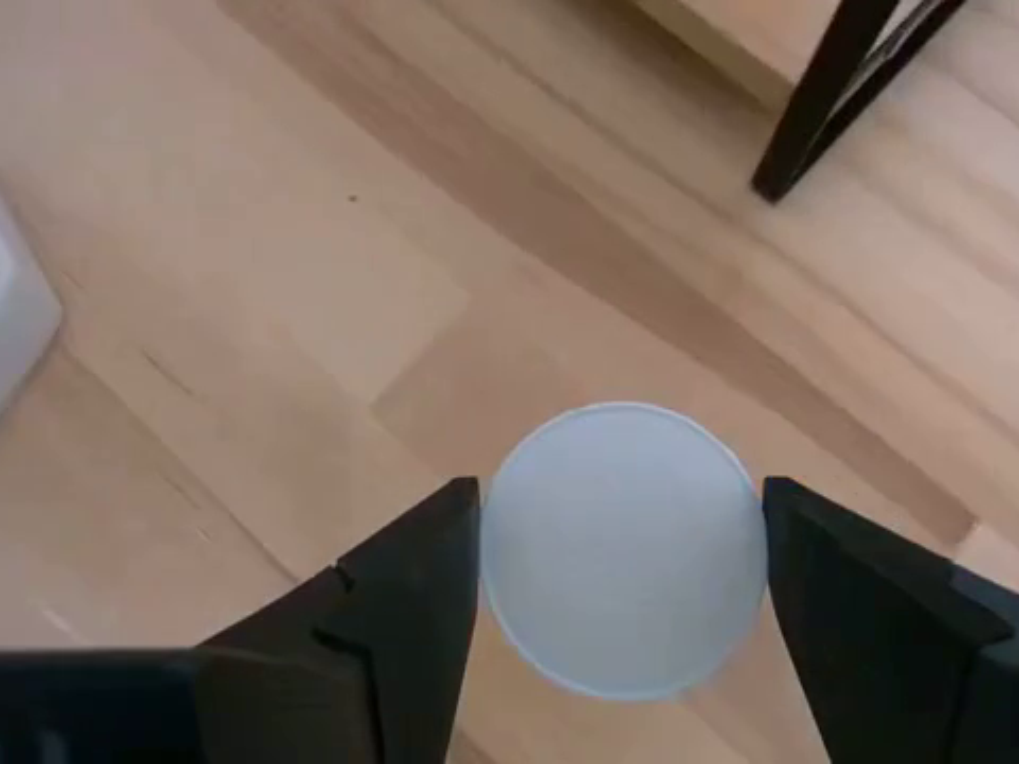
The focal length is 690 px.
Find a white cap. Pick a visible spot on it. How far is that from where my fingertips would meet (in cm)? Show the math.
Where the fingertips would meet: pixel (631, 504), depth ≈ 10.9 cm
White cap: pixel (623, 531), depth ≈ 10.5 cm
Forward = object depth - fingertip depth = 10.5 - 10.9 = -0.4 cm
Right of the fingertips ≈ -0.2 cm
Down from the fingertips ≈ 0.4 cm
Distance = sqrt(forward^2 + right^2 + down^2) = sqrt((-0.4)^2 + (-0.2)^2 + 0.4^2) = 0.6 cm
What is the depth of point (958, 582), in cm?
7.0
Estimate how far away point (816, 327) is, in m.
0.21
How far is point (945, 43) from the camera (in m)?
0.24
